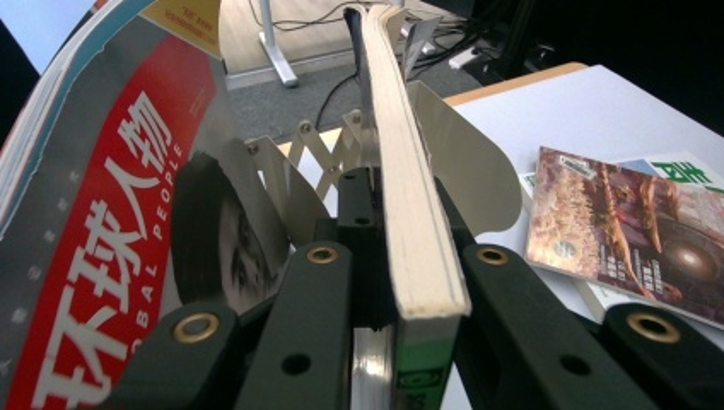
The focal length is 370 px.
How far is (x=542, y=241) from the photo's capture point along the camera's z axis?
38.9 cm

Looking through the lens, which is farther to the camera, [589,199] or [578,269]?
[589,199]

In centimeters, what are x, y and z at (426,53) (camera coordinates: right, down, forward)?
(34.1, -79.3, 194.4)

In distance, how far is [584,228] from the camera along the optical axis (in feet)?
1.318

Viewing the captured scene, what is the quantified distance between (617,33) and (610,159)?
3.991 feet

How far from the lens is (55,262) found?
9.7 centimetres

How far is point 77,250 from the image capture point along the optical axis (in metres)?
0.105

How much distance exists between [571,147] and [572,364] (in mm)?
551

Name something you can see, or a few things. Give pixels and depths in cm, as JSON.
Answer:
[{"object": "white folding rack", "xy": [465, 144], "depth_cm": 29.0}]

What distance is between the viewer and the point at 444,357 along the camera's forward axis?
6.3cm

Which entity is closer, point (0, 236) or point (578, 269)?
point (0, 236)

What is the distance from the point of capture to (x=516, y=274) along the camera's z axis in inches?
2.76

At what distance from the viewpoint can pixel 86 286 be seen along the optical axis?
105mm

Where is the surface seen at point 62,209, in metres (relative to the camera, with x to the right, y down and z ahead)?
(-0.084, 0.001, 0.104)

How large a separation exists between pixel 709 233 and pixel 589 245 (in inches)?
5.60

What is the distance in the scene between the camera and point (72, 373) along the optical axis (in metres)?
0.092

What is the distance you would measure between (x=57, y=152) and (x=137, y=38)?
3.10 inches

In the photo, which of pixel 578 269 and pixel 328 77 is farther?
pixel 328 77
